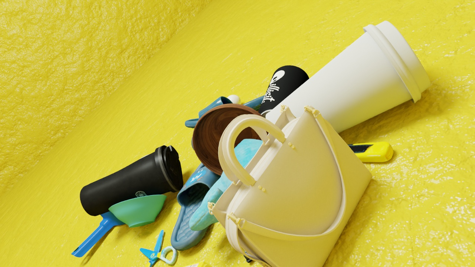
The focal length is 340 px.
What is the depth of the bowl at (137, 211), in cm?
72.3
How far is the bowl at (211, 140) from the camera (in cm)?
62.9
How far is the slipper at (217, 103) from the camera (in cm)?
78.6
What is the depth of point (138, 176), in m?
0.703
